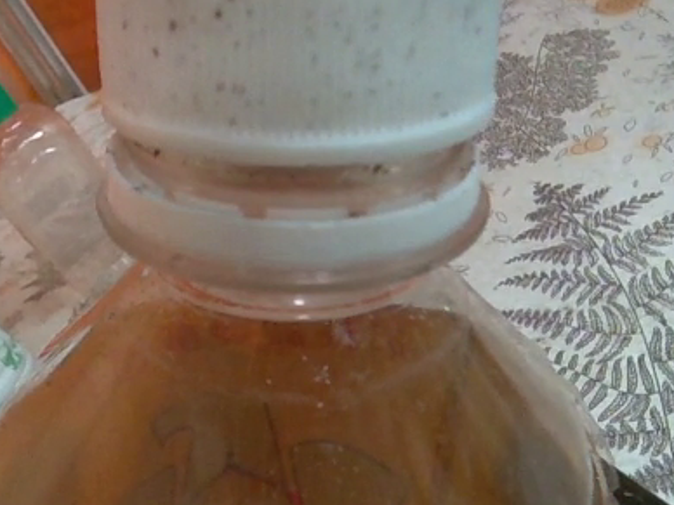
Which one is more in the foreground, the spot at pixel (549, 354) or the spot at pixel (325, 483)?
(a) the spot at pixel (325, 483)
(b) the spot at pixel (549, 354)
a
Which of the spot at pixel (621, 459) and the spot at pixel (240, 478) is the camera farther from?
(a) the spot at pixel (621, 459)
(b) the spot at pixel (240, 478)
a
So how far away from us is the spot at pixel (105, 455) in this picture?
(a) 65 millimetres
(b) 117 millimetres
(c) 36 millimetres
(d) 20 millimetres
a
